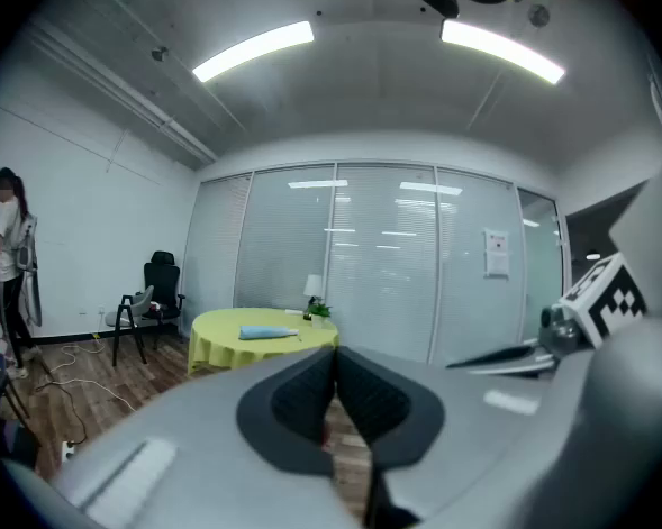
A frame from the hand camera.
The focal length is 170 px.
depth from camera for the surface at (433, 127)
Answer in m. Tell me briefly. The camera is separated from the surface at (433, 127) by 1.6m.
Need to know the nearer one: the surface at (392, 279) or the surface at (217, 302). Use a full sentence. The nearer to the camera, of the surface at (392, 279) and the surface at (217, 302), is the surface at (392, 279).
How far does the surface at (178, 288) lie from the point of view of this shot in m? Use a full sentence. In this image, the depth of the surface at (178, 288) is roughly 2.0m.
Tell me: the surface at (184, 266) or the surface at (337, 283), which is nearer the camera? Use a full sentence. Measured from the camera, the closer of the surface at (184, 266) and the surface at (337, 283) is the surface at (337, 283).
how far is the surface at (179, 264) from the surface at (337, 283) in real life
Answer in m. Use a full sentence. The distance from the surface at (337, 283) to the surface at (179, 264) is 2.4m.
